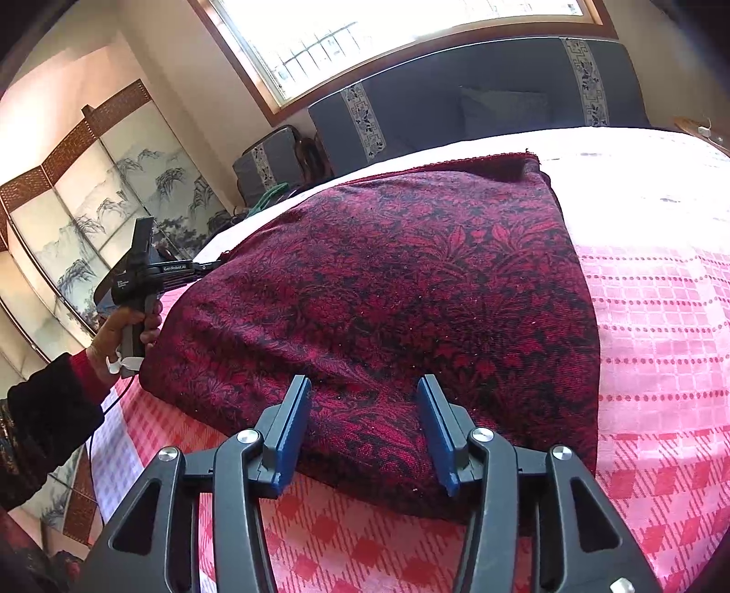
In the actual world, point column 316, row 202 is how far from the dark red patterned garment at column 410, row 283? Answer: 13.6 cm
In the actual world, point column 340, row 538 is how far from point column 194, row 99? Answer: 232.2 cm
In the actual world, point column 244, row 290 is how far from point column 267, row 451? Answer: 18.0 cm
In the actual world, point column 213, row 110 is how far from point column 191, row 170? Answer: 46.9 cm
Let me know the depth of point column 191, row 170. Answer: 156.6 cm
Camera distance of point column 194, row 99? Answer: 128.9 cm
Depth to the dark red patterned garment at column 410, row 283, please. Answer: 14.7 cm
